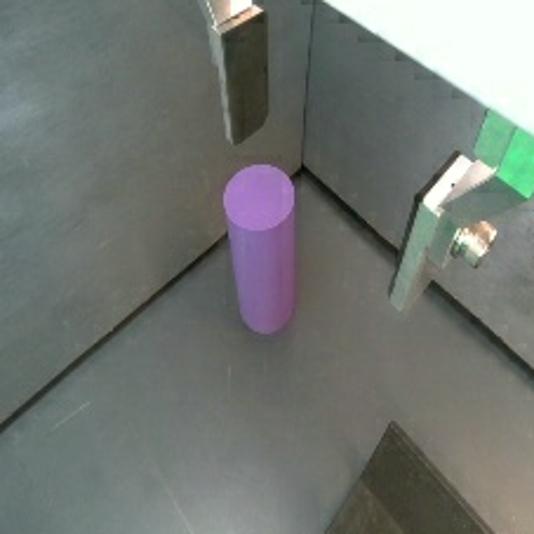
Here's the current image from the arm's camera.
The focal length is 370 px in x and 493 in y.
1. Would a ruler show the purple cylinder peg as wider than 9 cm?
no
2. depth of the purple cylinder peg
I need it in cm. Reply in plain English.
From the viewpoint of this photo, the purple cylinder peg is 25.6 cm away.
